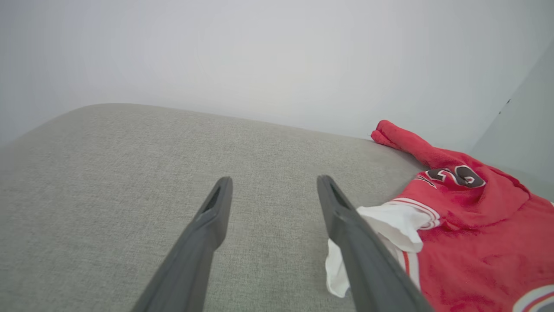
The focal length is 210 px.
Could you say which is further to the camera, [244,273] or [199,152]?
[199,152]

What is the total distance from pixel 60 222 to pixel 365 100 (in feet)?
2.00

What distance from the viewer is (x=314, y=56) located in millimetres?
504

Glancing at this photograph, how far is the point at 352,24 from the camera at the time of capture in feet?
1.54

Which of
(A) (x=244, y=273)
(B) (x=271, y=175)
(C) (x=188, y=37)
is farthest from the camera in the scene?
(C) (x=188, y=37)

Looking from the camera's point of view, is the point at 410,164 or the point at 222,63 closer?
the point at 410,164

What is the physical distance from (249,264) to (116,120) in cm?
33.8

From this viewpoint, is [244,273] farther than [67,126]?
No

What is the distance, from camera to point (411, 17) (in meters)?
0.47

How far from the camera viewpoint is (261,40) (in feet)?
1.58

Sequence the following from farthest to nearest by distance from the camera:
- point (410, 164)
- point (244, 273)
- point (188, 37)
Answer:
point (188, 37) > point (410, 164) > point (244, 273)

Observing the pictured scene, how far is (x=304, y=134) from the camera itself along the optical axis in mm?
398

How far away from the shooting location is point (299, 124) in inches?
23.32

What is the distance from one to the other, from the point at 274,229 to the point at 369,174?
176 millimetres

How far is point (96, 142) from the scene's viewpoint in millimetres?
293

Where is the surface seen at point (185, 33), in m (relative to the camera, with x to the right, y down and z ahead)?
(-0.201, -0.264, 0.473)

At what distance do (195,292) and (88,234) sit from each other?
0.19 metres

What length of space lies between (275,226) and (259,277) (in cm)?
5.0

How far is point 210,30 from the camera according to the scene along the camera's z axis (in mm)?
470

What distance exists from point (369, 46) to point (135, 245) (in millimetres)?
566

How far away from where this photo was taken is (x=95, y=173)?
24.2 cm

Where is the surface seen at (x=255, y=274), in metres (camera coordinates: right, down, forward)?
(-0.017, 0.102, 0.175)

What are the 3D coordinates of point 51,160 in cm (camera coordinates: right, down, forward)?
(-27.6, 1.1, 25.3)
